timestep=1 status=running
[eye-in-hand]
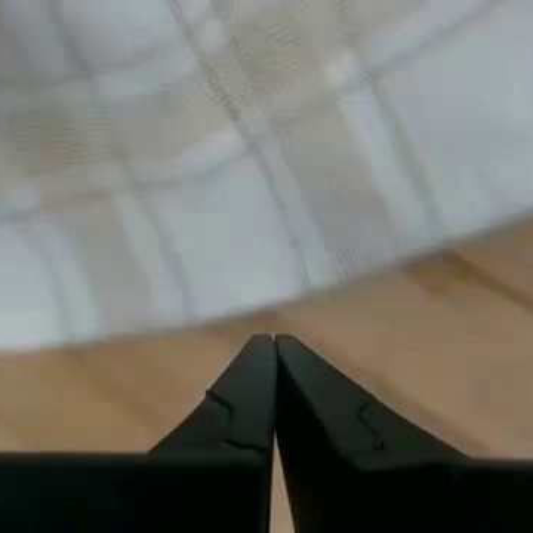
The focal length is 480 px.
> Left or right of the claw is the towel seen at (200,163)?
Should be left.
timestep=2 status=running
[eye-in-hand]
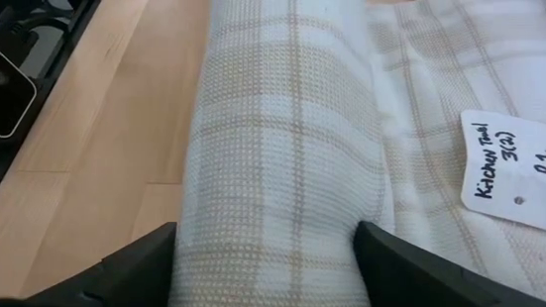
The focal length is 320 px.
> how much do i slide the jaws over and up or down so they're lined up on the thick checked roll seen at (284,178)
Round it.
Move the gripper 0 centimetres right and 2 centimetres up.
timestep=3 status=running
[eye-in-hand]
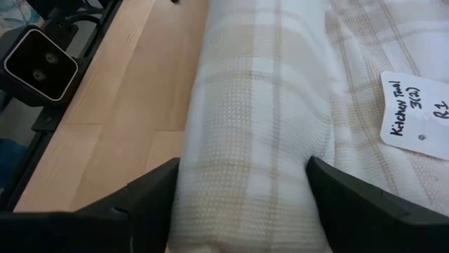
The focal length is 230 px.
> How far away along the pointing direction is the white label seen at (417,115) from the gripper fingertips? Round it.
2 centimetres.
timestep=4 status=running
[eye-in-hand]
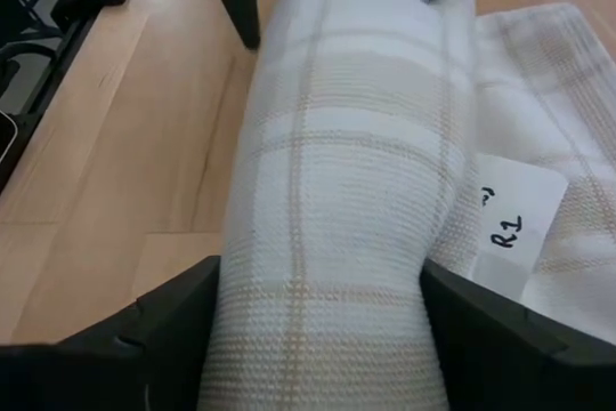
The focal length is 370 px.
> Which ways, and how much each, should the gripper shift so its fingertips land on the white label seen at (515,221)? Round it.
7 centimetres right, 0 centimetres up and 3 centimetres forward, relative to the hand.
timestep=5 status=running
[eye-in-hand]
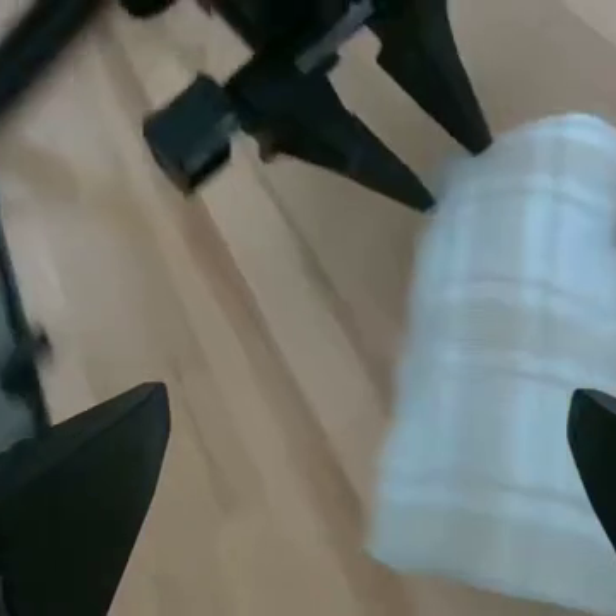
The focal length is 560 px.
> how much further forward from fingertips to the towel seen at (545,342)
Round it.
Estimated 10 centimetres.
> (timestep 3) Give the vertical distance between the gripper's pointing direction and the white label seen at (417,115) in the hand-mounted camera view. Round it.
That's 2 centimetres up, gripper frame.
